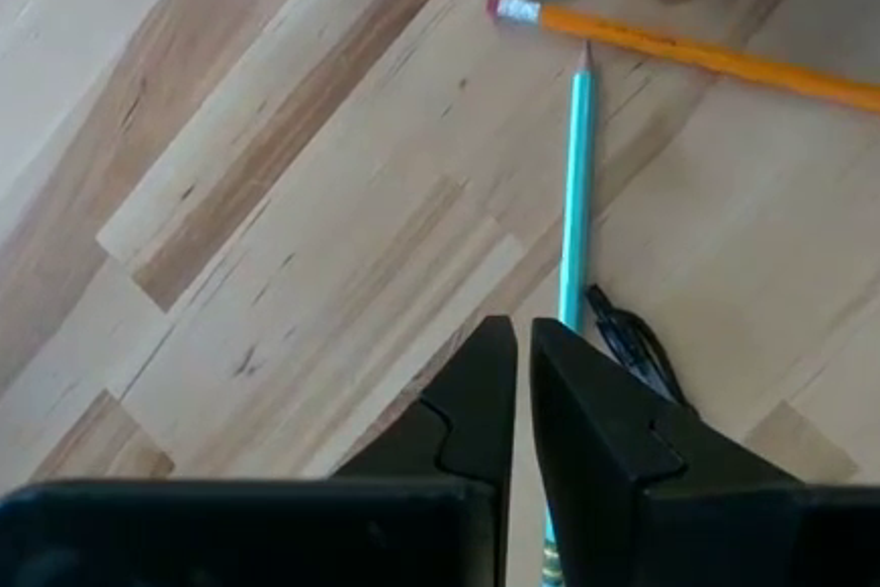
### If the orange pencil at (872,98) slid into the light blue pencil at (583,79), which way would the light blue pencil at (583,79) get knocked from the camera's view, left or right?
left

### Scanning the image like a line of Arabic text, which would you come to first, the orange pencil at (872,98) or the light blue pencil at (583,79)?
the orange pencil

